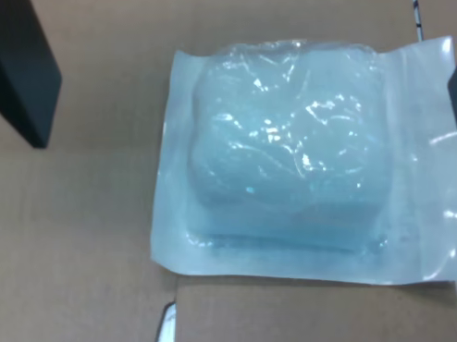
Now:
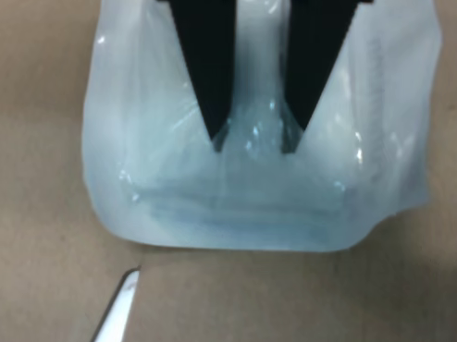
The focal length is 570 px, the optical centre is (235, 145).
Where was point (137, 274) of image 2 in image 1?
[174, 306]
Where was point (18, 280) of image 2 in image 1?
[79, 328]
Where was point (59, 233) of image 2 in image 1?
[105, 284]
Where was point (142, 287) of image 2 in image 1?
[182, 317]
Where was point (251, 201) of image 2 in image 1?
[259, 235]
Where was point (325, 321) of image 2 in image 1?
[328, 317]
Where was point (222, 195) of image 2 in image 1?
[236, 234]
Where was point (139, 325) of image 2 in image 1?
out of view
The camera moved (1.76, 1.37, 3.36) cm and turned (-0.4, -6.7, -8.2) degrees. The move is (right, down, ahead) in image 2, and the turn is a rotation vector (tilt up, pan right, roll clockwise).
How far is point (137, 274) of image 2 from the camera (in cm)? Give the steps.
Same point in image 1: (174, 306)
Lens distortion: small
With the camera's turn undone = (174, 306) rotated by (0.4, 6.7, 8.2) degrees = (219, 295)
Shift in x = 219 − 137 = 82 px
Pixels from centre = 219 − 235 = -16 px
Depth = (focal length × move right − pixels from centre × move ahead) / shift = (570 × 1.76 − (-16) × 3.36) / 82 = (1003.2 − (-53.76)) / 82 = 1056.96 / 82 = 12.9 cm
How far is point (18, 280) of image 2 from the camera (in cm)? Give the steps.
Same point in image 1: (79, 328)
Lens distortion: small
With the camera's turn undone = (79, 328) rotated by (0.4, 6.7, 8.2) degrees = (126, 300)
Shift in x = 126 − 18 = 108 px
Pixels from centre = 126 − 235 = -109 px
Depth = (focal length × move right − pixels from centre × move ahead) / shift = (570 × 1.76 − (-109) × 3.36) / 108 = (1003.2 − (-366.24)) / 108 = 1369.44 / 108 = 12.7 cm
